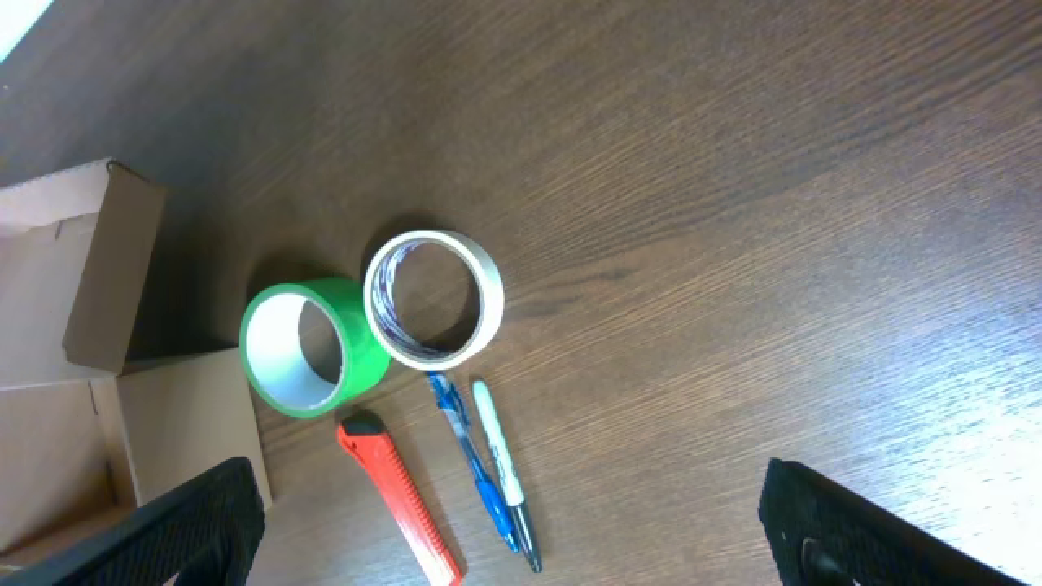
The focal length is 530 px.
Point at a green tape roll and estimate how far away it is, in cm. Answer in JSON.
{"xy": [287, 381], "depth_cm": 37.6}
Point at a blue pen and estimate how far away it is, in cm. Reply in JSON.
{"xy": [446, 396], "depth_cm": 36.2}
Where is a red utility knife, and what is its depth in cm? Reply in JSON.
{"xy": [363, 438], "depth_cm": 37.8}
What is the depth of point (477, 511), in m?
0.374
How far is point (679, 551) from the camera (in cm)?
33.2
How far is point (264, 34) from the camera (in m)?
0.381
